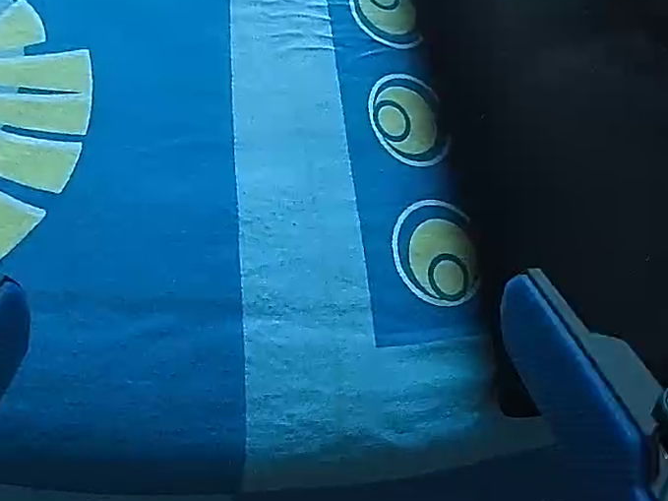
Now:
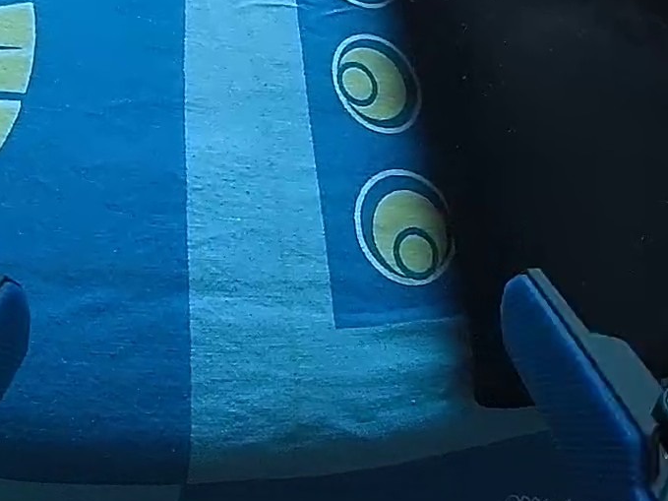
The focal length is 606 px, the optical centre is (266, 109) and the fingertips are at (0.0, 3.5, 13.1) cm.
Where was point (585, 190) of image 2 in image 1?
[603, 215]
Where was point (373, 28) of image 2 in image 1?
[404, 67]
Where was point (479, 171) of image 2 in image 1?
[505, 200]
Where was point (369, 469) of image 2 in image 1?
[407, 478]
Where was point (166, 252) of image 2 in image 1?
[221, 280]
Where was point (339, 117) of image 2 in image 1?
[376, 153]
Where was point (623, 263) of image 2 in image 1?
[640, 282]
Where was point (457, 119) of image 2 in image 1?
[484, 152]
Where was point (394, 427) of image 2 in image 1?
[429, 438]
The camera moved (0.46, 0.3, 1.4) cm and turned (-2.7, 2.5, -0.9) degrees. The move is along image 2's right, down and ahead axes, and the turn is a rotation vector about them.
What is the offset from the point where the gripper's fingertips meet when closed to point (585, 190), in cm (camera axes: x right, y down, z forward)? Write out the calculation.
In image 1: (603, 215)
Lens distortion: too large to triangulate
Depth by eye ~ 16.7 cm
Right of the camera ~ 9.8 cm
Down from the camera ~ 2.5 cm
From the fingertips = (right, down, depth) - fingertips = (9.8, 2.5, 16.7) - (0.0, 3.5, 13.1) = (9.8, -1.0, 3.6) cm
Between the fingers? no
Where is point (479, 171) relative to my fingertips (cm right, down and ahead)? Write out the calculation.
In image 1: (505, 200)
Lens distortion: too large to triangulate
Depth by eye ~ 16.7 cm
Right of the camera ~ 6.2 cm
Down from the camera ~ 1.8 cm
From the fingertips = (right, down, depth) - fingertips = (6.2, 1.8, 16.7) - (0.0, 3.5, 13.1) = (6.2, -1.7, 3.6) cm
Between the fingers? no
